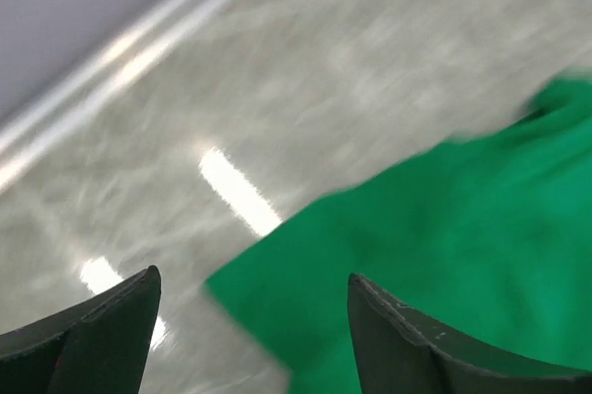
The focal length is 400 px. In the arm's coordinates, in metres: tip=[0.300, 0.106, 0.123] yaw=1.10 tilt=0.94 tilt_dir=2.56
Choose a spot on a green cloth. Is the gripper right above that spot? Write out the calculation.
Green cloth: at (472, 230)
Going straight down, the gripper lands at: (235, 268)
Error right in the image: about 0.165 m
Error up in the image: about 0.028 m
Image right, in the arm's axes = (cos(yaw), sin(yaw)) = (cos(1.10), sin(1.10)) = (0.454, 0.891)
Image up, in the arm's axes = (-sin(yaw), cos(yaw)) = (-0.891, 0.454)
Move = error right * image right + error up * image up = 0.165 * (0.454, 0.891) + 0.028 * (-0.891, 0.454) = (0.050, 0.160) m
Target = tip + move = (0.300, 0.106) + (0.050, 0.160) = (0.350, 0.266) m
Distance to move = sqrt(0.050^2 + 0.160^2) = 0.168 m
Lined up (within 0.02 m)? 0.168 >= 0.02, so no
